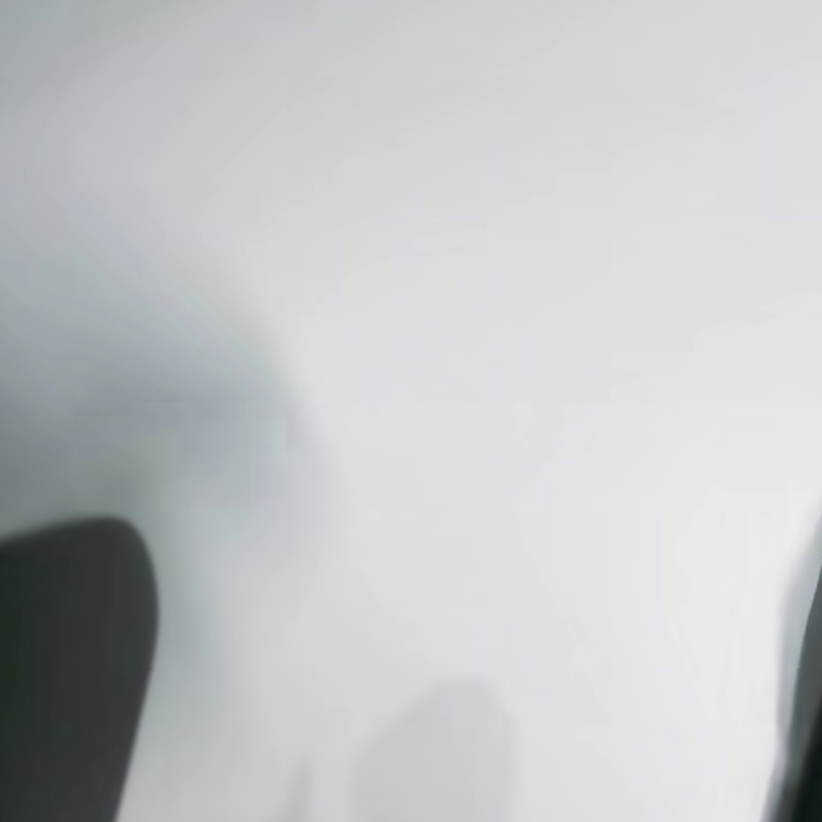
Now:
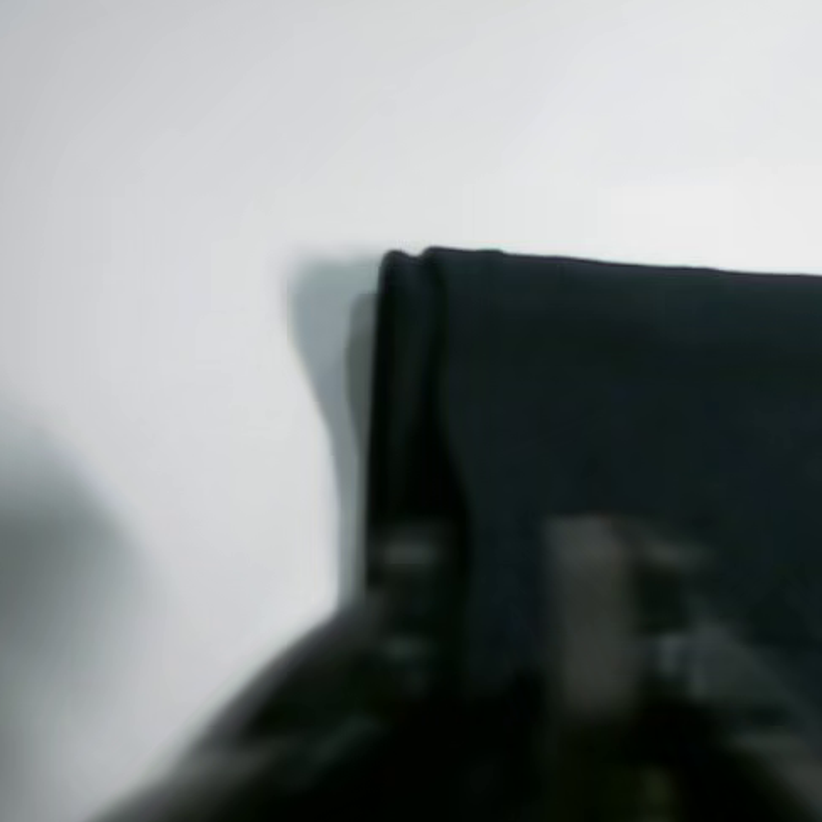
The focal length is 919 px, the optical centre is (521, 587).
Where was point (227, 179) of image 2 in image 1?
[584, 755]
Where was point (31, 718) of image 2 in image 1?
out of view
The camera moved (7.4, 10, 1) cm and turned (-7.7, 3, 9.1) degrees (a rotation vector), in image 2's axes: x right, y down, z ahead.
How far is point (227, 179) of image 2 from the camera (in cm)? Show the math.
Match in image 1: (584, 755)
Lens distortion: small
Without the rotation = (584, 755) rotated by (7.7, -3, -9.1) degrees = (551, 622)
Disparity in y = 622 - 179 = 443 px
Pixels from centre = 622 - 587 = 35 px
Depth = (focal length * move down - pixels from centre * move ahead) / disparity = (919 * 10 - 35 * 1) / 443 = (9190 - 35) / 443 = 9155 / 443 = 20.7 cm
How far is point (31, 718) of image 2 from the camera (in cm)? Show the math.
Match in image 1: out of view, so can't triangulate
Depth: about 20.2 cm
